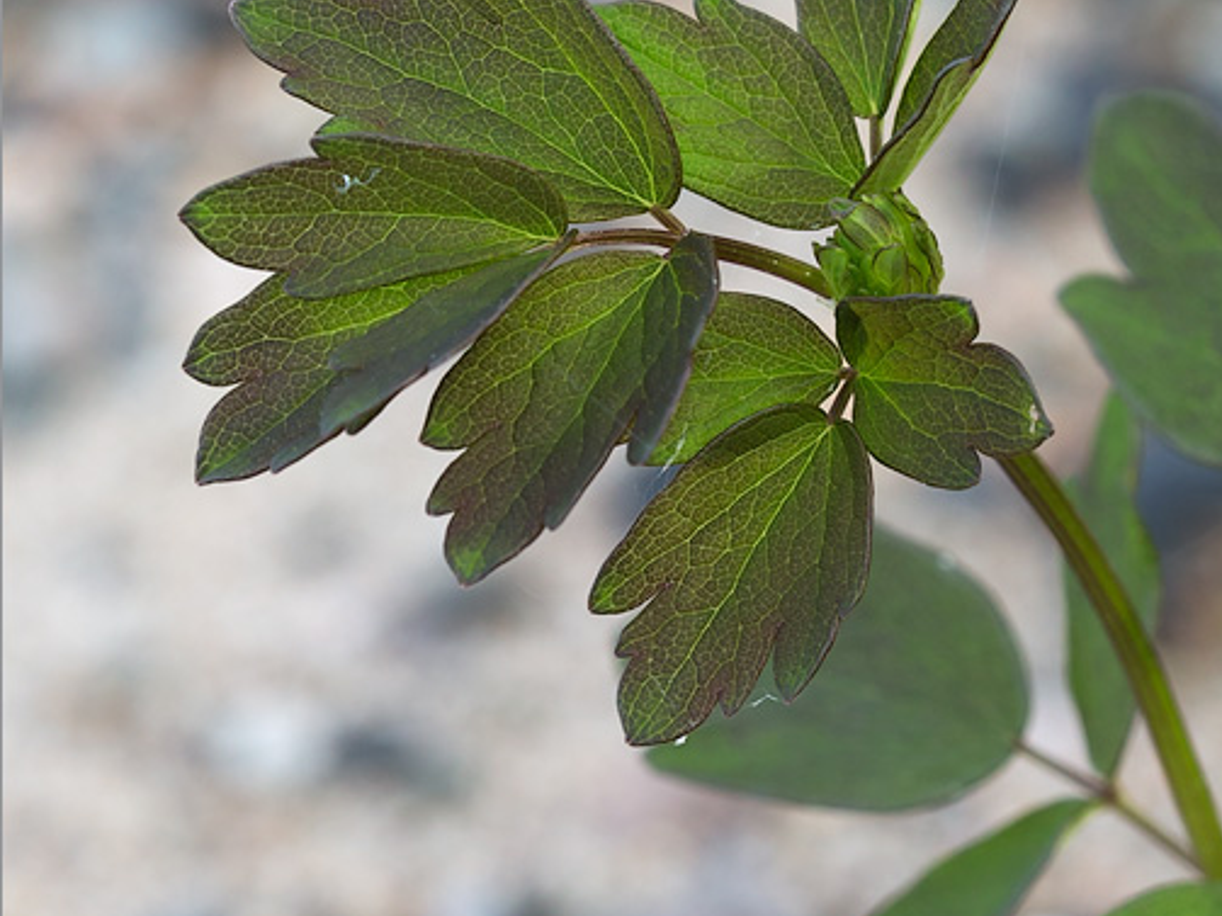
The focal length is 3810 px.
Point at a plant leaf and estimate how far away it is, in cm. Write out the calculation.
Position in the image: (477, 69)
Edge pixels: (239, 1), (676, 151)
Apparent size = √((676 - 239)² + (151 - 1)²) = 462 px
True size ≈ 2.3 cm
Depth = focal length · true size / apparent size = 3810 · 2.3 / 462 = 19.0 cm
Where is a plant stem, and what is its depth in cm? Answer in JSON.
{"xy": [1133, 659], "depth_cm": 20.6}
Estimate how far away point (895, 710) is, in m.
0.23
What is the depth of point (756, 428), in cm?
18.5
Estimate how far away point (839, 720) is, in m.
0.23
